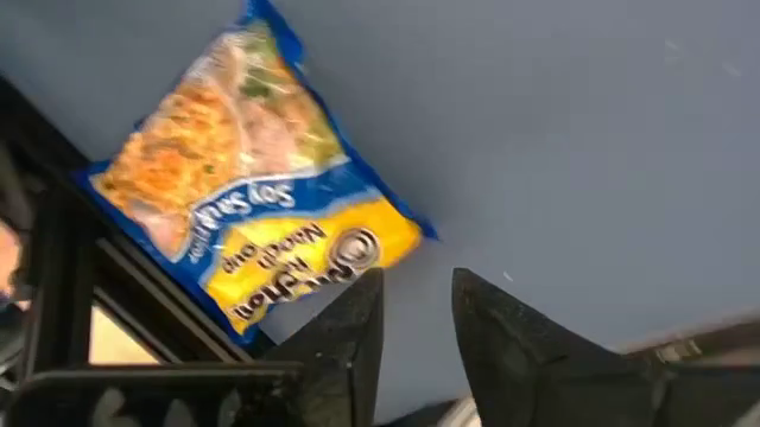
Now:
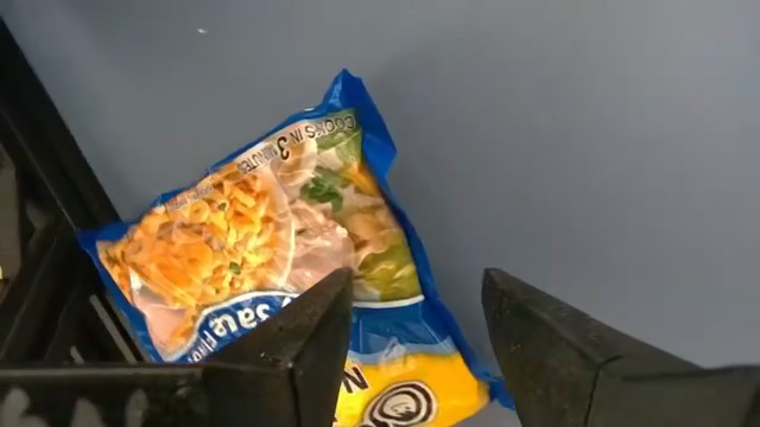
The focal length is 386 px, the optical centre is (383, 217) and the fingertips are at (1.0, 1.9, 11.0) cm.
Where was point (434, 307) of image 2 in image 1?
[358, 165]
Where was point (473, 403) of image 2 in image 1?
[407, 239]
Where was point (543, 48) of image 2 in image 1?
out of view
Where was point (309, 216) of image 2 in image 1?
[251, 111]
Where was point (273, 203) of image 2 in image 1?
[224, 107]
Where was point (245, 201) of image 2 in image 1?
[201, 110]
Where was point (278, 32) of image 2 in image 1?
out of view
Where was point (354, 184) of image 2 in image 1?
[277, 77]
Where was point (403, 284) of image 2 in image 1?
[329, 150]
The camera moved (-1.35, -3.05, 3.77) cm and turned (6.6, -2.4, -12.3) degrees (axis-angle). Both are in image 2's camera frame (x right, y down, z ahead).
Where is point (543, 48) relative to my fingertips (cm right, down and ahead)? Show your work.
In image 1: out of view, so can't triangulate
Estimated depth ≈ 9.6 cm
Right of the camera = (x - centre x) × depth / focal length = (543 - 383) × 9.6 / 386 = 4.0 cm
Down from the camera = (y - centre y) × depth / focal length = (48 - 217) × 9.6 / 386 = -4.2 cm
From the fingertips = (right, down, depth) - fingertips = (4.0, -4.2, 9.6) - (1.0, 1.9, 11.0) = (3.0, -6.1, -1.4) cm
Would closing now pinch that exact spot? no
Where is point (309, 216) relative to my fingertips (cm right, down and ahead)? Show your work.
In image 1: (251, 111)
Lens distortion: small
Without the rotation = (251, 111) rotated by (-6.6, 2.4, 12.3) degrees = (292, 135)
Shift in y = 135 - 216 = -81 px
Pixels from centre = 135 - 217 = -82 px
Depth = (focal length × move down - pixels from centre × move ahead) / shift = (386 × (-3.05) - (-82) × 3.77) / (-81) = (-1177.3 - (-309.14)) / (-81) = -868.16 / (-81) = 10.7 cm
Right of the camera = (x - centre x) × depth / focal length = (309 - 383) × 10.7 / 386 = -2.1 cm
Down from the camera = (y - centre y) × depth / focal length = (216 - 217) × 10.7 / 386 = 0.0 cm
From the fingertips = (right, down, depth) - fingertips = (-2.1, 0.0, 10.7) - (1.0, 1.9, 11.0) = (-3.1, -1.9, -0.3) cm
Would closing now pinch that exact spot? no
